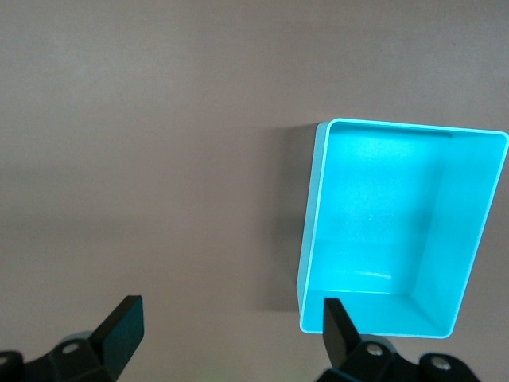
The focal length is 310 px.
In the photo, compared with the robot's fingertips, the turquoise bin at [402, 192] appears higher.
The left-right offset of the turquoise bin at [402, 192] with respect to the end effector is 25.9 cm to the right.
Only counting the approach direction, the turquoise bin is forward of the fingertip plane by 35.4 cm.
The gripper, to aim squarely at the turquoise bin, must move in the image up.
